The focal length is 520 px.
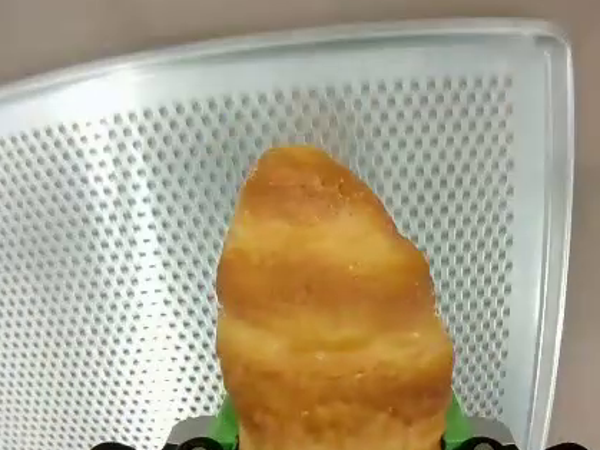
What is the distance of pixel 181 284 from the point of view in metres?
0.269

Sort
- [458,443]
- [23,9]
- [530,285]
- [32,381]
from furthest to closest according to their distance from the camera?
[32,381] > [530,285] > [23,9] > [458,443]

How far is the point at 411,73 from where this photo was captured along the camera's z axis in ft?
0.779

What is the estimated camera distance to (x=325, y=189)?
0.326ft

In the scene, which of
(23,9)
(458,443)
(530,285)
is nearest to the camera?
(458,443)

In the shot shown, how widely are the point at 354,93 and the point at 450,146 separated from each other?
55 mm

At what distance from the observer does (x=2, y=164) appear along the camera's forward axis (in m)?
0.252

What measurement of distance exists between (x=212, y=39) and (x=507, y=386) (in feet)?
0.845

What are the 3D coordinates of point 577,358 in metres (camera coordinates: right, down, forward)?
(0.174, 0.084, 0.285)

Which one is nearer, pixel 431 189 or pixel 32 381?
pixel 431 189

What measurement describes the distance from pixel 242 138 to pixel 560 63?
163 mm

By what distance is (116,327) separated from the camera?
0.278 m

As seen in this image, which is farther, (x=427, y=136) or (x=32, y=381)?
(x=32, y=381)

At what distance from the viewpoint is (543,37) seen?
0.740 feet

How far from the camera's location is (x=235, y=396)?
0.336ft

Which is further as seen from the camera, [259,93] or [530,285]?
[530,285]

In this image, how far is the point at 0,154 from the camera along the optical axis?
0.820 ft

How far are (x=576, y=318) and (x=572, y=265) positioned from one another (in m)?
0.036

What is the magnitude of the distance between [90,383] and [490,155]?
264 millimetres

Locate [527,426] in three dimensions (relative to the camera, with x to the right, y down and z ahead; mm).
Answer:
(147, 131, 297)

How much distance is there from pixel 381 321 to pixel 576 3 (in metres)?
0.226

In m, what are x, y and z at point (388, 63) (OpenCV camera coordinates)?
(0.041, -0.077, 0.236)

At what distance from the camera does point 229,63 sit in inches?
9.31
